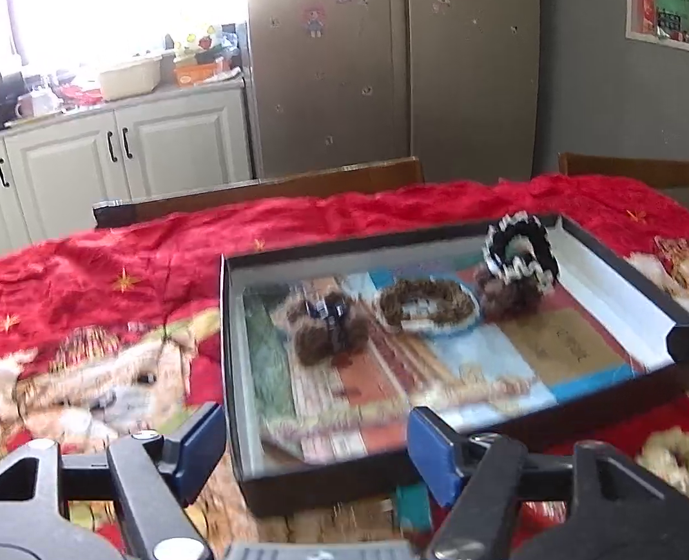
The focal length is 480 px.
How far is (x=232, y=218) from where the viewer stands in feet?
1.707

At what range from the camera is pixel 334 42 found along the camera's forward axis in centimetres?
120.9

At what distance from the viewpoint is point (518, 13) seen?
4.184 feet

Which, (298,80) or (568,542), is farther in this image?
(298,80)

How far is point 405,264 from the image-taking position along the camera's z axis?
411 millimetres

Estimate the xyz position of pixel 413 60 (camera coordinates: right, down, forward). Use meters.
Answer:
(0.205, -0.636, 1.285)

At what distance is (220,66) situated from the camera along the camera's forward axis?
1.600 m

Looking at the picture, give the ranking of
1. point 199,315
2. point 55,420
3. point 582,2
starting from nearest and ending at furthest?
1. point 55,420
2. point 199,315
3. point 582,2

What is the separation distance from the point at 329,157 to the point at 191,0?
1068 mm

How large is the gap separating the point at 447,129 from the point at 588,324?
1185 millimetres

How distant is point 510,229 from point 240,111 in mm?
1423

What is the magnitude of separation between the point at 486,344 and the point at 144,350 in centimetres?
24.8

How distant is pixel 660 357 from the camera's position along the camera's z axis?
11.78 inches

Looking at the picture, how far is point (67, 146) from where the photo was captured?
145.5 cm

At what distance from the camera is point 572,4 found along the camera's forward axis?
121.0 cm

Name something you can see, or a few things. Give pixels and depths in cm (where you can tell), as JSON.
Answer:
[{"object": "table", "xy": [69, 275], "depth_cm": 42.0}, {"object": "tray", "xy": [237, 378]}]

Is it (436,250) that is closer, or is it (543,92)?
(436,250)

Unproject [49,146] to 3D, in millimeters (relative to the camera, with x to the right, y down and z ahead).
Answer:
(-1043, -487, 1434)
